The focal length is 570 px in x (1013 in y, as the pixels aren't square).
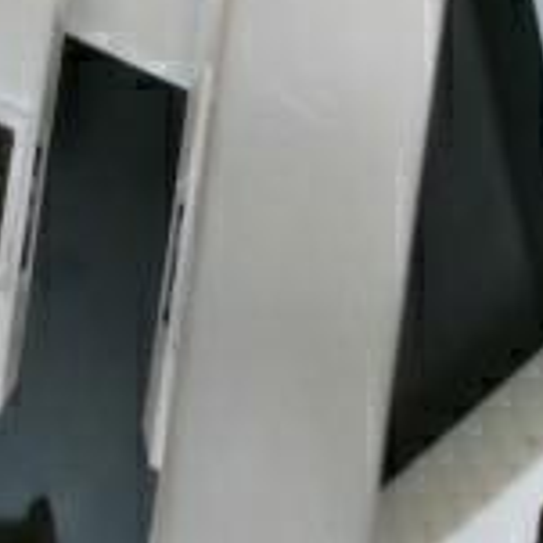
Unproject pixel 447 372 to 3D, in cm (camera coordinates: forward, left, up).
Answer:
(21.8, -6.7, -2.1)

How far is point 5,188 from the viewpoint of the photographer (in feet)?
0.479

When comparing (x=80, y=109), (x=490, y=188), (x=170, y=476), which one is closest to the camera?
(x=170, y=476)

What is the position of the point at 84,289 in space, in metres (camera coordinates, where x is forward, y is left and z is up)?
(0.196, 0.065, -0.004)

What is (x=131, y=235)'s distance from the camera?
194 mm

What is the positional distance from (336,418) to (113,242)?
4.96 inches

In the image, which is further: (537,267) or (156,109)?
(537,267)

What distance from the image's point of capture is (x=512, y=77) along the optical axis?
0.644ft

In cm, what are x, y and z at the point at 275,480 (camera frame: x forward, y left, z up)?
(8.7, -0.1, -1.8)

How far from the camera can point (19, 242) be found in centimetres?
14.9

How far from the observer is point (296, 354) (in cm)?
8.7

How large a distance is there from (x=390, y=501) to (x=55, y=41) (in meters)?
0.150

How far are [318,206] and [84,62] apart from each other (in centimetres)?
12.0

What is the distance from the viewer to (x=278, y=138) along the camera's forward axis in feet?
0.284

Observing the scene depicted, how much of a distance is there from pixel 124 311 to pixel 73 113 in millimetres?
42

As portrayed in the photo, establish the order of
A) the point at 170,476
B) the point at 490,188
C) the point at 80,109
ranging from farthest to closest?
1. the point at 490,188
2. the point at 80,109
3. the point at 170,476

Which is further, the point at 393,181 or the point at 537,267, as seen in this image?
the point at 537,267

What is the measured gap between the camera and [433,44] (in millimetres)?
87

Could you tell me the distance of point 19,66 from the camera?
0.481 ft

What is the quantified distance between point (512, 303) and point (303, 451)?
154mm

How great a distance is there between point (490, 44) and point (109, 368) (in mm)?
147

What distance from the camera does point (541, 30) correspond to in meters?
0.193
